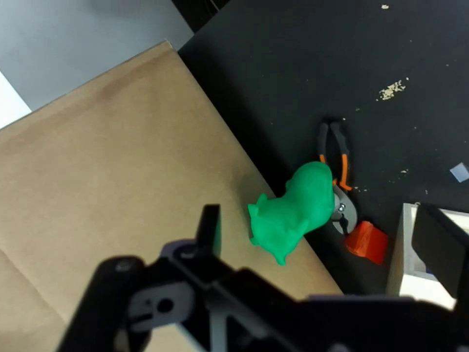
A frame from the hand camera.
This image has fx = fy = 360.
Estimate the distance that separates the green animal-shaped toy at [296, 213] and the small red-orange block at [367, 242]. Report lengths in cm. approx. 12.5 cm
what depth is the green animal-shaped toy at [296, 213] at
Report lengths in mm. approx. 426 mm
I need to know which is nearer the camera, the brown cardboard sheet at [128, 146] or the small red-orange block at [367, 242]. the brown cardboard sheet
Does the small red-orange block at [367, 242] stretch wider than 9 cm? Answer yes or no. no
